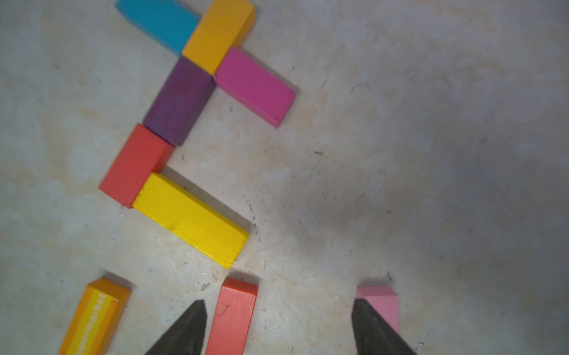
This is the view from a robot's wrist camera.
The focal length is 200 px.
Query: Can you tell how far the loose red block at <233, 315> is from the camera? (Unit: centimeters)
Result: Looks like 15.6cm.
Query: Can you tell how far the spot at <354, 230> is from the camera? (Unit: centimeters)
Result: Looks like 17.4cm.
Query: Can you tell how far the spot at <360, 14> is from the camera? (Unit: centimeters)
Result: Looks like 17.8cm.
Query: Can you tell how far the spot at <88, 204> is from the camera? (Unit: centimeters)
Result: Looks like 16.6cm.
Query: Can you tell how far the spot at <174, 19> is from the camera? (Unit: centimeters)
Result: Looks like 15.9cm.
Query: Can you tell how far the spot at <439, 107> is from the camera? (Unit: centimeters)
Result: Looks like 17.9cm.
